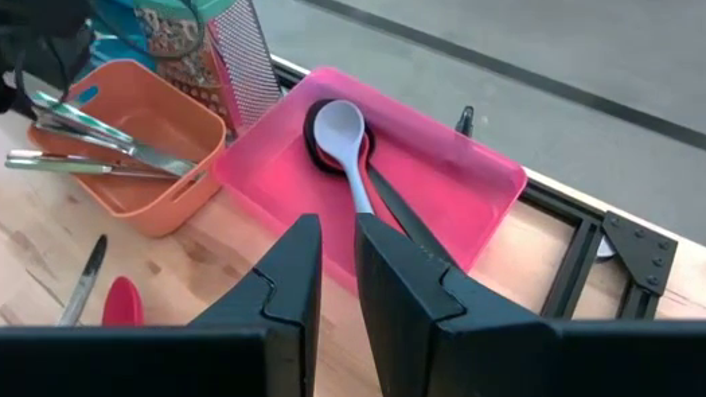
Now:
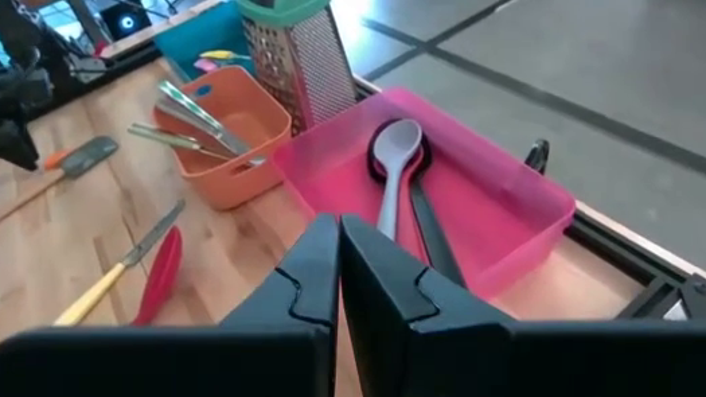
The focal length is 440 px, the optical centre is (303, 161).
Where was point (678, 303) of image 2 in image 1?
[603, 239]
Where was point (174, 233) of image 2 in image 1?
[123, 283]
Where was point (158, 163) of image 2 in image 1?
[48, 191]
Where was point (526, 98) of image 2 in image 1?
[371, 28]
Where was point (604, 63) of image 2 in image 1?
out of view
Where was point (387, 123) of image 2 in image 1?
[318, 106]
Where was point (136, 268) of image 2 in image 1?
hidden
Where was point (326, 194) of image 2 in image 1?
[273, 194]
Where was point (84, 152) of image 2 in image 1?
out of view
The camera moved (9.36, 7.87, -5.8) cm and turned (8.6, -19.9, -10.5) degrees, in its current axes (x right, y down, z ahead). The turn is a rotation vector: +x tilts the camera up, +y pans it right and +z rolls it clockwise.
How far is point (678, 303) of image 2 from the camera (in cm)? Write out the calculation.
In image 1: (603, 239)
Lens distortion: small
Without the rotation = (603, 239) rotated by (-8.6, 19.9, 10.5) degrees = (906, 459)
Shift in x = 906 - 678 = 228 px
Pixels from centre = 906 - 303 = 603 px
Depth = (focal length * move right - pixels from centre * move ahead) / shift = (440 * 9.36 - 603 * (-5.8)) / 228 = (4118.4 - (-3497.4)) / 228 = 7615.8 / 228 = 33.4 cm
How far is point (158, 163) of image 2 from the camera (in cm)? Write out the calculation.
In image 1: (48, 191)
Lens distortion: small
Without the rotation = (48, 191) rotated by (-8.6, 19.9, 10.5) degrees = (215, 222)
Shift in y = 222 - 163 = 59 px
Pixels from centre = 222 - 161 = 61 px
Depth = (focal length * move down - pixels from centre * move ahead) / shift = (440 * 7.87 - 61 * (-5.8)) / 59 = (3462.8 - (-353.8)) / 59 = 3816.6 / 59 = 64.7 cm
